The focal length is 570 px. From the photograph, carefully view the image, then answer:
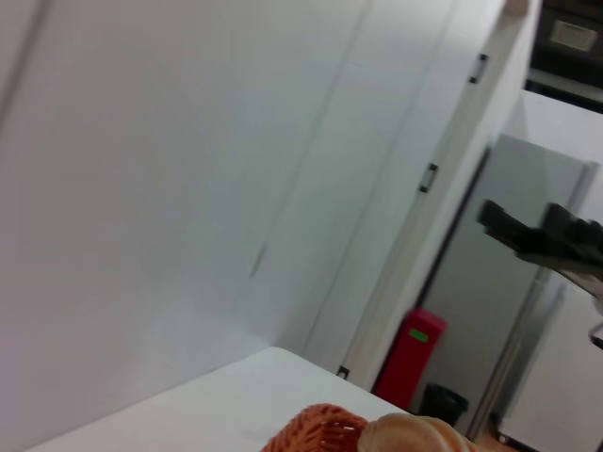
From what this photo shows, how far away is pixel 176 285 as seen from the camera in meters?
0.476

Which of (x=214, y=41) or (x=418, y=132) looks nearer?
(x=214, y=41)

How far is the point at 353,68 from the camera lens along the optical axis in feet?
2.071

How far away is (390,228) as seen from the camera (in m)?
1.139

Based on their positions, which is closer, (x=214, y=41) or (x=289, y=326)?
(x=214, y=41)

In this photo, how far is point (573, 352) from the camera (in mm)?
2521

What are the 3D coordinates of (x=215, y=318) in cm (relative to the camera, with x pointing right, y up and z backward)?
(-8.0, -9.0, -57.2)

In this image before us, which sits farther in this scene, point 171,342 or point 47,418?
point 171,342

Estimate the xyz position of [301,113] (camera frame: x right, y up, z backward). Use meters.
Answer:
(0.006, 0.112, -0.557)

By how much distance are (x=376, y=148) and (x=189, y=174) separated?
0.455 m

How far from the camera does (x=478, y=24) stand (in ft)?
3.579

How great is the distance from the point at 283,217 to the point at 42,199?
0.331m

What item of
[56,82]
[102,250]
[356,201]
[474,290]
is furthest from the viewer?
[474,290]

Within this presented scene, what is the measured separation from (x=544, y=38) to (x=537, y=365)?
1.489 metres

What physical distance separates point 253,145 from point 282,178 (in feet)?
0.281

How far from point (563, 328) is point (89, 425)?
248.2 cm

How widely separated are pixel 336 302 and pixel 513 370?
1.905 meters

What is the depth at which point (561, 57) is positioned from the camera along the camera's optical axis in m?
2.664

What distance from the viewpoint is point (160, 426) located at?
489mm

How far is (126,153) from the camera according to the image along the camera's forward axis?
356mm

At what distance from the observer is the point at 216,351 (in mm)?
607

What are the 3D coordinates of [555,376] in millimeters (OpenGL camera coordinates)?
(1141, -649, -2543)

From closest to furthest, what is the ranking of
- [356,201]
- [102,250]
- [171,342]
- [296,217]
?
[102,250] < [171,342] < [296,217] < [356,201]
